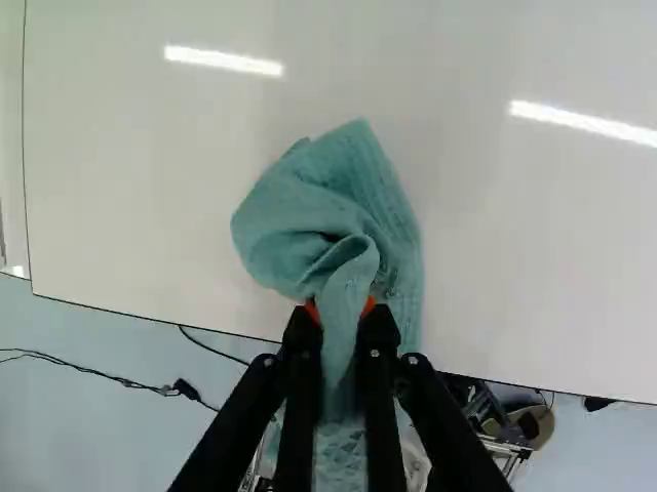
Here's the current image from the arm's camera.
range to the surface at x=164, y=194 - 20.9 centimetres.
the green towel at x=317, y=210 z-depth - 16.1 centimetres.
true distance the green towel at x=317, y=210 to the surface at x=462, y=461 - 13.9 centimetres.
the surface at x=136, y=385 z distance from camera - 121.6 centimetres.
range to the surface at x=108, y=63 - 19.3 centimetres.
